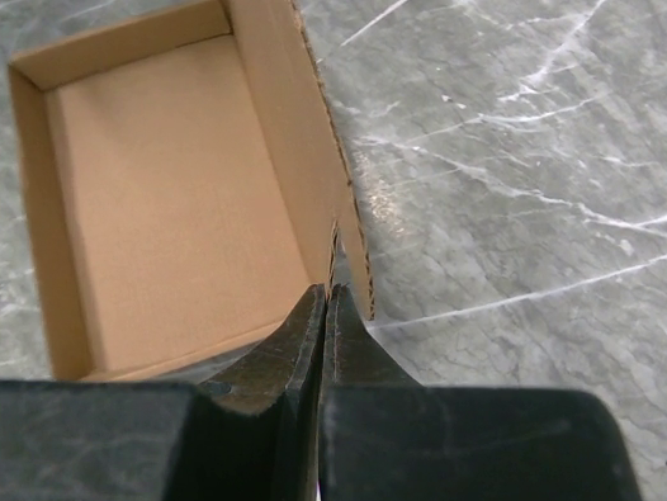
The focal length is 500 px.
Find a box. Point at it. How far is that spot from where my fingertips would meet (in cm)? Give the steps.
Where the fingertips would meet: pixel (327, 297), depth: about 14.9 cm
Box: pixel (188, 188), depth: about 30.7 cm
Ahead = object depth - fingertip depth = 30.7 - 14.9 = 15.8 cm
Right of the fingertips: about -9.1 cm
Down from the fingertips: about -4.8 cm
Straight-line distance = sqrt(ahead^2 + right^2 + down^2) = sqrt(15.8^2 + (-9.1)^2 + (-4.8)^2) = 18.9 cm
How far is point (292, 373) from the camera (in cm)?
8.2
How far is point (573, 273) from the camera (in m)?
0.272
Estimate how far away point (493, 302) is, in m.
0.275
